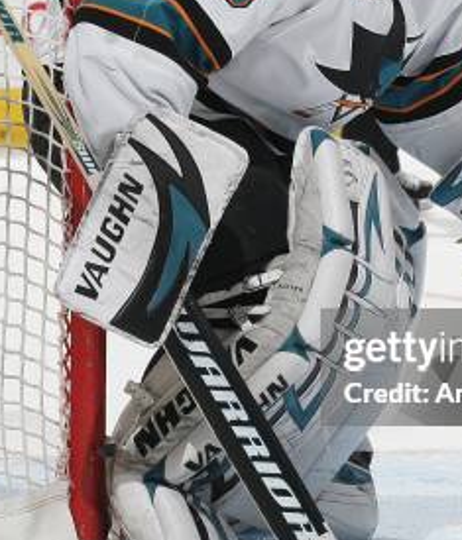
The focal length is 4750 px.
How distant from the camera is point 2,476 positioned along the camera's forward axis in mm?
5479

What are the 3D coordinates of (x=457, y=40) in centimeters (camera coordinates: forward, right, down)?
(570, 27, -28)

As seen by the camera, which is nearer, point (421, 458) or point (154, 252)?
point (154, 252)

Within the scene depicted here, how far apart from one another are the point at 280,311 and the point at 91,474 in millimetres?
282

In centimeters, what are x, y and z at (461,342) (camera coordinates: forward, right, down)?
(800, 39, 12)

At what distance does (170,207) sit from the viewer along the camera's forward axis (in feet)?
15.3

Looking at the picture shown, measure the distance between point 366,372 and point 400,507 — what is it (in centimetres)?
83

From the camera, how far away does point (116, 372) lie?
750 centimetres

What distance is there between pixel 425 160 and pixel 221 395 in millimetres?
1079

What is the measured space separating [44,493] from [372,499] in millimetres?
577

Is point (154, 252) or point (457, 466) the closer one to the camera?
point (154, 252)

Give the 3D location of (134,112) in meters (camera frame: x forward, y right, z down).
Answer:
(4.78, -0.10, -0.16)

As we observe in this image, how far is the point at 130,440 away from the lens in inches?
207

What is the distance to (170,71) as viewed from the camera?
190 inches

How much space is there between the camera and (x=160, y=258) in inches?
183

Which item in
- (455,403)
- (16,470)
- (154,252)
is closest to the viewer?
(154,252)

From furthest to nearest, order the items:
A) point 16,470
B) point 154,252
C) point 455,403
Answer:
point 455,403, point 16,470, point 154,252

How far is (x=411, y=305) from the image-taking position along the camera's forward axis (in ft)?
17.7

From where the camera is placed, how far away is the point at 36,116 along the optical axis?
5411 millimetres

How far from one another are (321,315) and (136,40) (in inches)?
15.0

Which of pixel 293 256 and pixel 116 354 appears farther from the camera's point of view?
pixel 116 354

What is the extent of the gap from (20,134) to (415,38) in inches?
18.4

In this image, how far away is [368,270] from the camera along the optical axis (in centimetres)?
502
